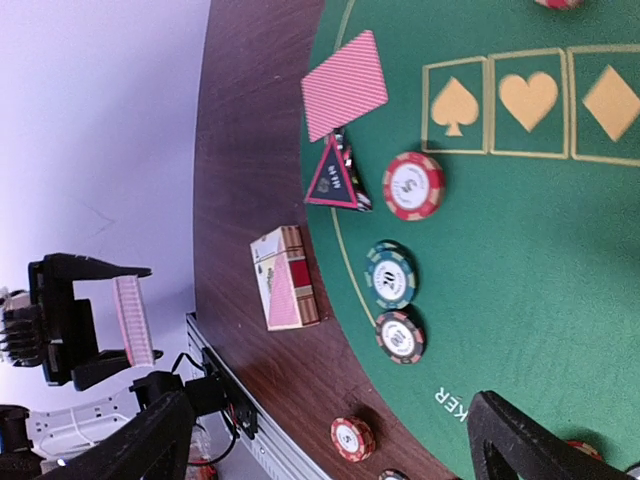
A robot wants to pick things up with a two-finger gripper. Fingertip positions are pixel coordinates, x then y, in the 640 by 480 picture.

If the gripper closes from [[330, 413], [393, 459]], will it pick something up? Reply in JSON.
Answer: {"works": true}

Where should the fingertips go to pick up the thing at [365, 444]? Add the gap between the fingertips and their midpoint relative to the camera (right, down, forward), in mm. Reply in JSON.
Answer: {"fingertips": [[340, 404], [377, 464]], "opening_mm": 64, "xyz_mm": [29, 169, 257]}

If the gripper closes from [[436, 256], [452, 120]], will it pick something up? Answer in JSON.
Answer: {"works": false, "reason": "slips"}

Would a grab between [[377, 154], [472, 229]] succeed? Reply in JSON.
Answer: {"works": true}

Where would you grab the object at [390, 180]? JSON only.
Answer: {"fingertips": [[417, 237], [422, 135]]}

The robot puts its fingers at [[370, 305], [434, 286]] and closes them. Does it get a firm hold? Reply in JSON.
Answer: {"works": true}

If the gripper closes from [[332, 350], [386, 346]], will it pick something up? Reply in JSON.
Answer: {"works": false, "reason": "finger_hits_object"}

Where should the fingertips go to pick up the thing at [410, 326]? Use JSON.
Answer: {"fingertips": [[360, 319], [449, 282]]}

